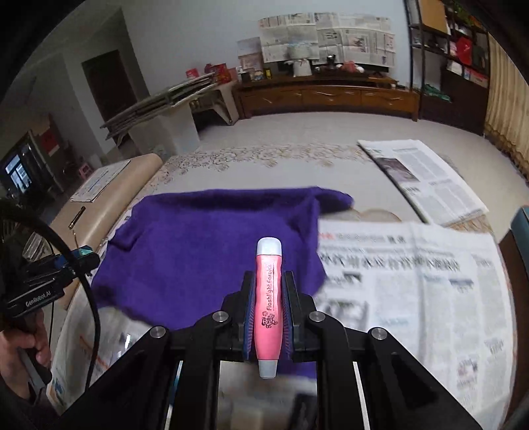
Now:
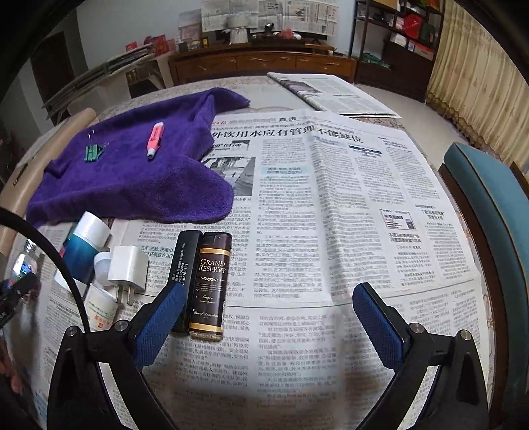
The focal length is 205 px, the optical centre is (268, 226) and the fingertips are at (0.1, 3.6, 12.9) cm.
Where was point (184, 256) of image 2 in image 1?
[306, 415]
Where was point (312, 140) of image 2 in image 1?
[421, 281]
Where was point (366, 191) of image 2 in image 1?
[453, 342]
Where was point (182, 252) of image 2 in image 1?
[304, 412]
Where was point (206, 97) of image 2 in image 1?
[310, 202]
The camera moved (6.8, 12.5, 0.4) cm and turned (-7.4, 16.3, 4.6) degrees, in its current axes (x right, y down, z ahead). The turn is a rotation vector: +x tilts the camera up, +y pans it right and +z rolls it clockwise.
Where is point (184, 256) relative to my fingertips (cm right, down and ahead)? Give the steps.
Same point in image 1: (306, 415)
Lens distortion: too large to triangulate
Depth ≈ 13.9 cm
Right of the camera ≈ -6.1 cm
Down from the camera ≈ 2.2 cm
Offset = (right, down, depth) − fingertips = (-6.1, 2.2, 13.9) − (0.1, 3.6, 12.9) = (-6.2, -1.4, 1.0) cm
Is that point where the fingertips would close? no
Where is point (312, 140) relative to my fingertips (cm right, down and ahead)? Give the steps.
Same point in image 1: (421, 281)
Lens distortion: too large to triangulate
Depth ≈ 22.3 cm
Right of the camera ≈ 5.3 cm
Down from the camera ≈ -10.1 cm
Offset = (right, down, depth) − fingertips = (5.3, -10.1, 22.3) − (0.1, 3.6, 12.9) = (5.2, -13.7, 9.4) cm
Is that point where the fingertips would close? no
